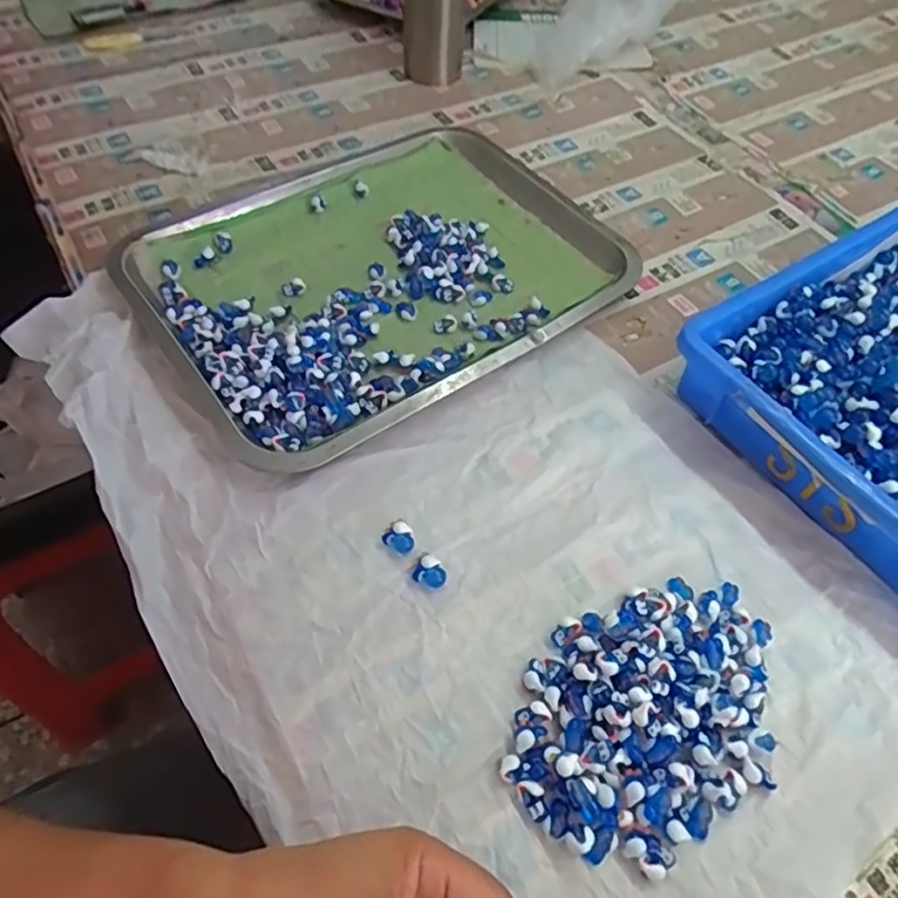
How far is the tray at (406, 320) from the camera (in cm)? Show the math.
Endpoints: (187, 393), (559, 190)
Actual span ≈ 33.4 cm
Span in pixels = √((559 - 187)² + (393 - 190)²) = 424 px
Focal length ≈ 640 px
Depth = focal length × actual span / span in pixels = 640 × 33.4 / 424 = 50.4 cm
